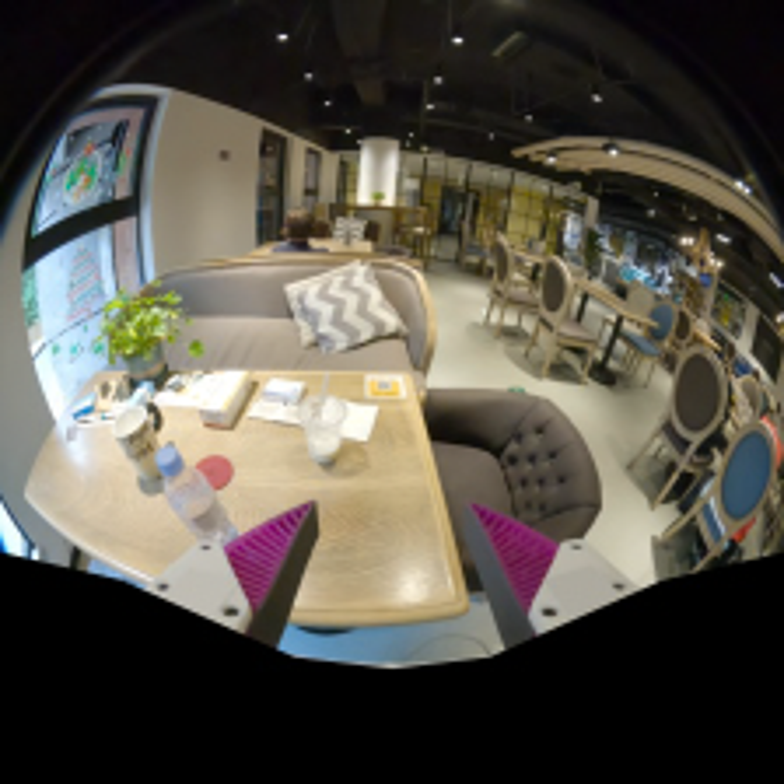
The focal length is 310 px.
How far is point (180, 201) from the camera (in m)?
1.548
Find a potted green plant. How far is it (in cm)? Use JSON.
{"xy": [141, 337], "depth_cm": 60.0}
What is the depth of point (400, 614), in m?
0.340
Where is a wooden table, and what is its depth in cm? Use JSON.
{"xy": [351, 509], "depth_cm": 48.5}
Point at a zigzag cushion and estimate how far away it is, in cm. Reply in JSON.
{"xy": [344, 309], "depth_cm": 136.1}
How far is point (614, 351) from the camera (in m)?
3.142
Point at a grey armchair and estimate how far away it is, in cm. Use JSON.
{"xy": [519, 449], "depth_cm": 88.6}
